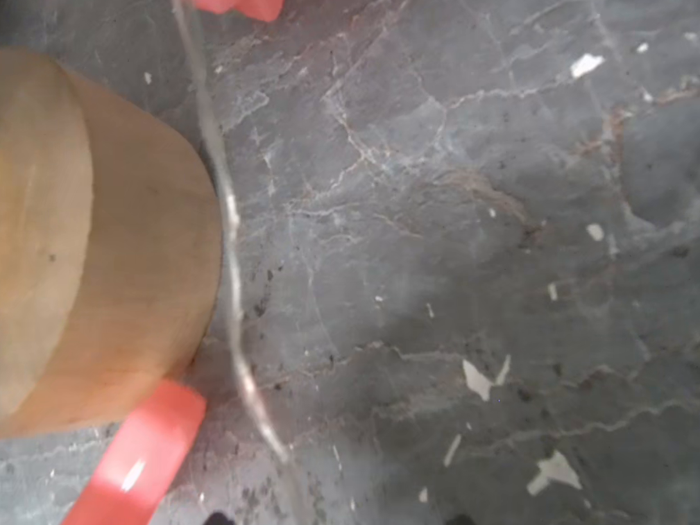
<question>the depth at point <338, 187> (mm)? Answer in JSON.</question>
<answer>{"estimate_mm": 137}</answer>
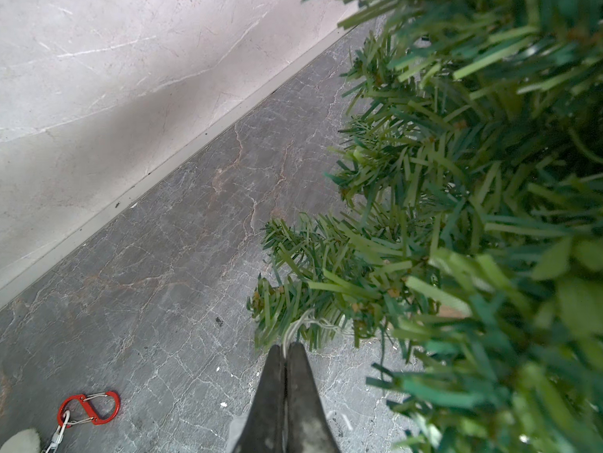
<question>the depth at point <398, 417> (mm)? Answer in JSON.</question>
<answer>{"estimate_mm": 240}</answer>
